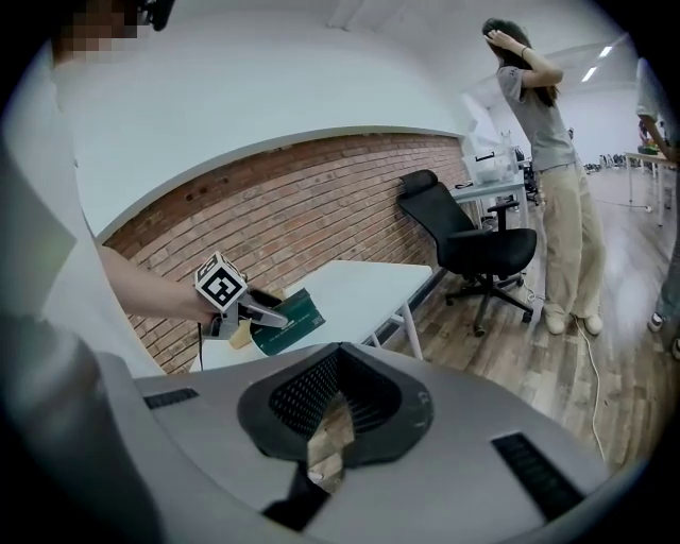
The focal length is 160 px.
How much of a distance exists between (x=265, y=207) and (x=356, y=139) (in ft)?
2.585

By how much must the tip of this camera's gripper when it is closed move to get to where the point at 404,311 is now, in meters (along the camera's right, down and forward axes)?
(0.218, 0.091, 0.410)

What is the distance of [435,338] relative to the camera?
0.969m

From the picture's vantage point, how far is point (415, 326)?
1141 mm

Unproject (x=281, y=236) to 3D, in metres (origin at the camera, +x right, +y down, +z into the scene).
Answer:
(-0.308, -0.166, 0.774)

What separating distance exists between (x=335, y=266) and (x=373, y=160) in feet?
2.729

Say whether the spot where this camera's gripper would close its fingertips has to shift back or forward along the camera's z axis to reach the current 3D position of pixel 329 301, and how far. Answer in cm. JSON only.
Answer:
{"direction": "forward", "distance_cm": 36.6}

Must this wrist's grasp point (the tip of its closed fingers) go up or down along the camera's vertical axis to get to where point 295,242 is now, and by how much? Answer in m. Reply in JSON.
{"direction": "up", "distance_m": 0.191}

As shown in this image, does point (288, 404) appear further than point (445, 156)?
No

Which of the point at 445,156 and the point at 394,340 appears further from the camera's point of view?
the point at 445,156

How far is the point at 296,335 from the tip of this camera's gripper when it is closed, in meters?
0.271

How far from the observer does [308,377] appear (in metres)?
0.068

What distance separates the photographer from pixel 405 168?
46.18 inches

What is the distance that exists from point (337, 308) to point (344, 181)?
2.695ft

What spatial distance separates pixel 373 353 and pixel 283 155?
986mm

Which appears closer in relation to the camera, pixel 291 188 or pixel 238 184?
pixel 238 184

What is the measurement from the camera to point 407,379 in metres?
0.058

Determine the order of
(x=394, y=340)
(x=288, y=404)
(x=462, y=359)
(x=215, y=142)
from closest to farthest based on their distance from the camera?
(x=288, y=404)
(x=215, y=142)
(x=462, y=359)
(x=394, y=340)

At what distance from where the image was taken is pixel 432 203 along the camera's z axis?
1054 millimetres

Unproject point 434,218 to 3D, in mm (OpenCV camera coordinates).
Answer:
(647, -360, 1020)

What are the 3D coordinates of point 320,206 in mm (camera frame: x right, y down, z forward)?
(-121, -350, 860)

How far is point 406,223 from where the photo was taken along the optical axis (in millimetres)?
1195

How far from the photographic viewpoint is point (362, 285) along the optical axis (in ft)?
1.556

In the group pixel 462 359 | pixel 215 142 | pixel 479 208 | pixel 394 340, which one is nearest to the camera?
pixel 215 142

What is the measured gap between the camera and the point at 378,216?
1.057 meters

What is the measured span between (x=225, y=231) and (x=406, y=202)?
111.7 cm

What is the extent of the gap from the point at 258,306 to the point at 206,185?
0.729 meters
